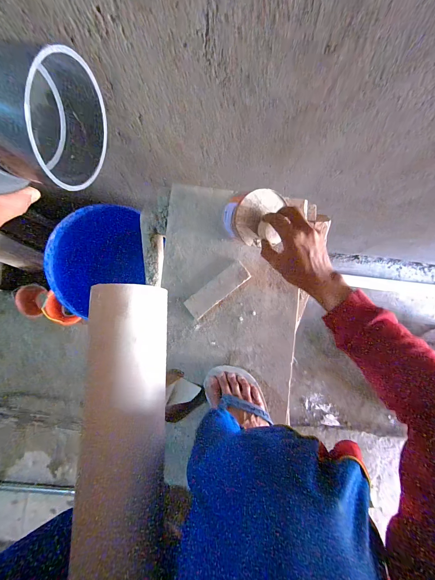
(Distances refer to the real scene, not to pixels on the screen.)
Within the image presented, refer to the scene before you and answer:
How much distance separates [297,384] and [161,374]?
7.778 ft

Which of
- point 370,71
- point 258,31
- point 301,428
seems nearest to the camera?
point 258,31

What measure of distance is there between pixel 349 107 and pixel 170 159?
0.59 meters

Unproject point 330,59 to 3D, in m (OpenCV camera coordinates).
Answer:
(0.230, -0.470, 0.529)

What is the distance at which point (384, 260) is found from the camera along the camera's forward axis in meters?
2.40

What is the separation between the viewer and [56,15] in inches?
19.83

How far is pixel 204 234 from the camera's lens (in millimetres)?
554

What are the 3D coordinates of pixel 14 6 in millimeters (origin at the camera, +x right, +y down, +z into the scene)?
(-390, -544, 498)

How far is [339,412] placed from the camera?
2.32m

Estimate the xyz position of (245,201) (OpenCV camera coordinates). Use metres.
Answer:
(0.046, -0.148, 0.435)

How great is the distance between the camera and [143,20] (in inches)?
19.53

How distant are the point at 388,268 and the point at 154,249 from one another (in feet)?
8.53

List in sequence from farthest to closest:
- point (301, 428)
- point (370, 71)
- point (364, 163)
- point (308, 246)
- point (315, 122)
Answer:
point (301, 428) > point (364, 163) > point (315, 122) > point (370, 71) > point (308, 246)

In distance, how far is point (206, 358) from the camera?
1.811 feet

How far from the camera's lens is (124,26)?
20.12 inches

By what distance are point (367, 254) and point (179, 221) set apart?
2326 millimetres

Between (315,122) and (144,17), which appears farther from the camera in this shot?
(315,122)

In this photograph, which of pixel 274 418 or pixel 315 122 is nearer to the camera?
pixel 274 418

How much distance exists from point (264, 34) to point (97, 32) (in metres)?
0.34

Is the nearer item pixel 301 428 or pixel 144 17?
pixel 144 17

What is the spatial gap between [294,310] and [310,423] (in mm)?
2227

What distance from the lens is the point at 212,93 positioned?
0.64 m

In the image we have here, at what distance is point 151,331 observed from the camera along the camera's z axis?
297mm
